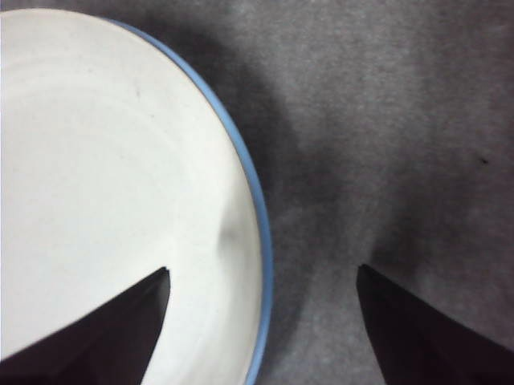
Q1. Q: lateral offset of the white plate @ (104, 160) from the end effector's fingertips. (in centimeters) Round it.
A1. Just about 7 cm left.

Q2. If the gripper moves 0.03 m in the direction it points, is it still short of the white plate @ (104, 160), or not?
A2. Yes.

